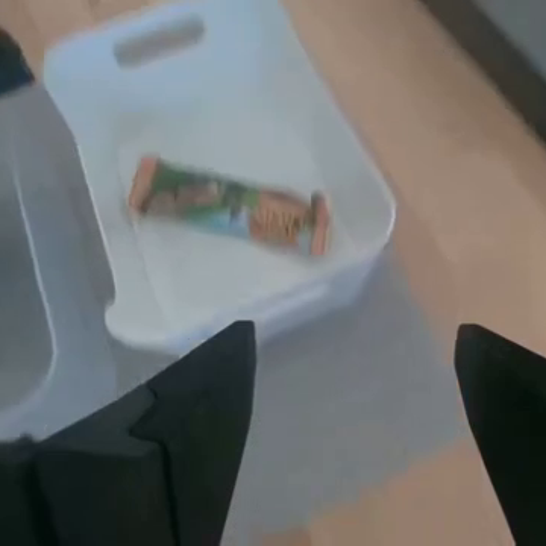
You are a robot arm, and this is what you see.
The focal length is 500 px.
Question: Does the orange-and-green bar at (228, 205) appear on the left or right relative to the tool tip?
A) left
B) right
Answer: A

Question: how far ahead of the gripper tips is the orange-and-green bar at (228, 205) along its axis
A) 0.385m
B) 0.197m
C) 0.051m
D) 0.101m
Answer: B

